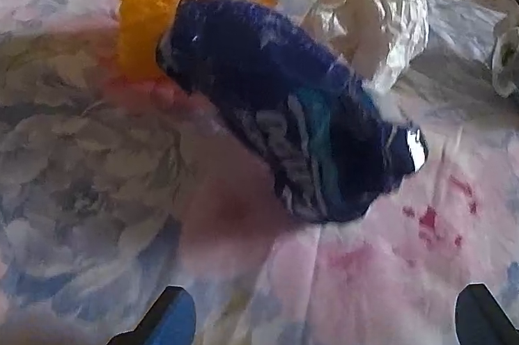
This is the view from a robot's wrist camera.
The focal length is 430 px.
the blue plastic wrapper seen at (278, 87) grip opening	45mm.
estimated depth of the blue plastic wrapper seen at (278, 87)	139mm.
